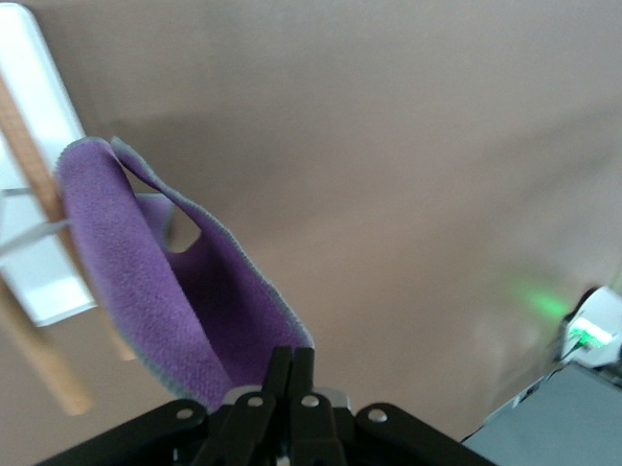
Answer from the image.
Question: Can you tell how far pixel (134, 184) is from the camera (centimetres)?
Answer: Somewhere near 33.4 centimetres.

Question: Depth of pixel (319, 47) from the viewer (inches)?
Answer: About 15.4 inches from the camera.

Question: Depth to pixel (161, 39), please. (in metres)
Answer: 0.322 metres from the camera.

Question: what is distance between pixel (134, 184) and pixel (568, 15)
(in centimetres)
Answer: My estimate is 60.3 centimetres.

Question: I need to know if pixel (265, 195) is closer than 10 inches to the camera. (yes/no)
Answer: No

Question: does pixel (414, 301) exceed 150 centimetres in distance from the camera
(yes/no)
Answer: No

